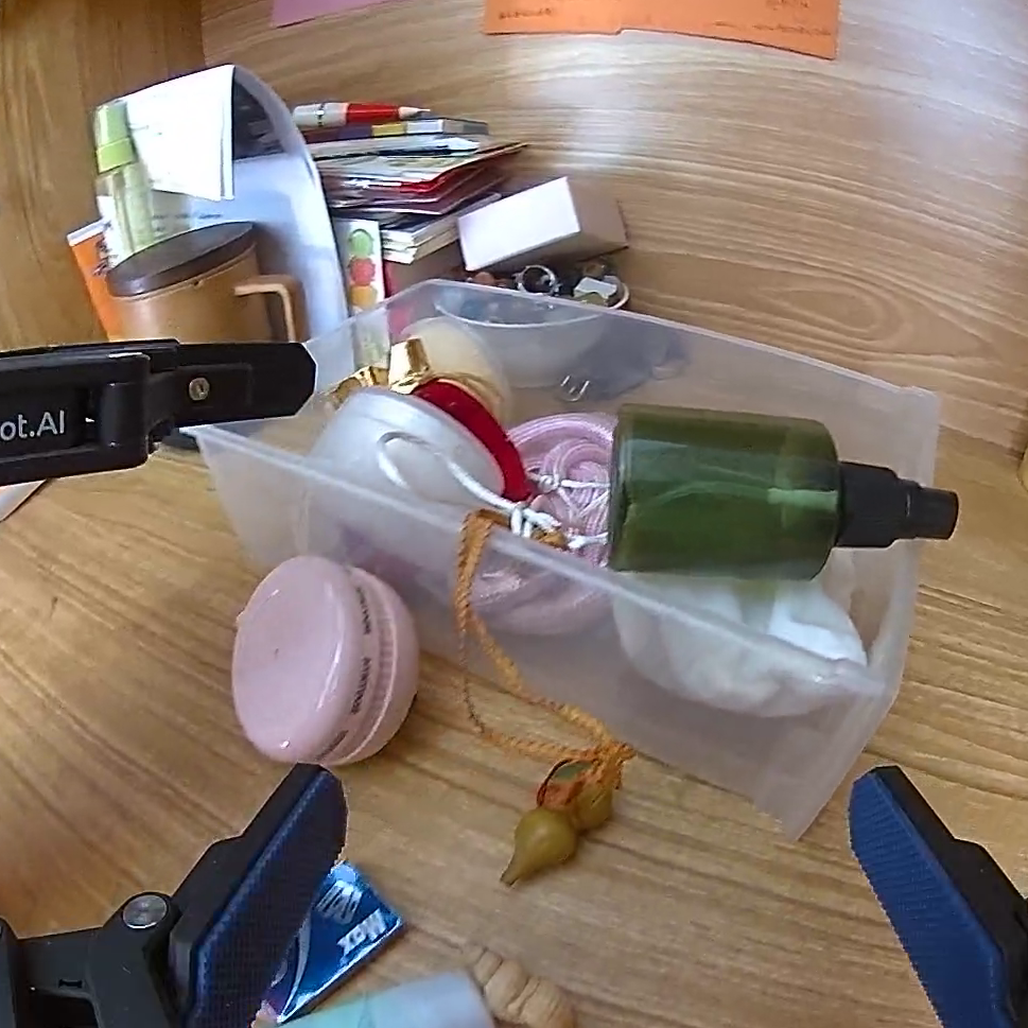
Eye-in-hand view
Question: Is pulling the green spray bottle at x=732, y=503 to the right in the photo a way to move it away from the shell at x=528, y=997?
Answer: yes

Question: Which side should I shove the green spray bottle at x=732, y=503 from, right or left, so it slides out of the frame across the more distant side edge?
Answer: right

Question: Would the test x > width / 2 evaluate to true for the pink round case at x=321, y=658?
Answer: no

